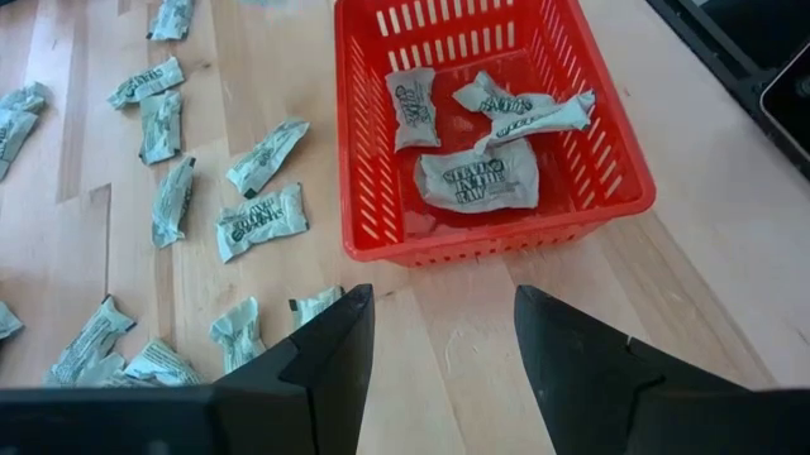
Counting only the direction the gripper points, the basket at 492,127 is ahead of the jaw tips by 11.8 centimeters.
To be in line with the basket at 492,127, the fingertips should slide 3.2 centimeters right.
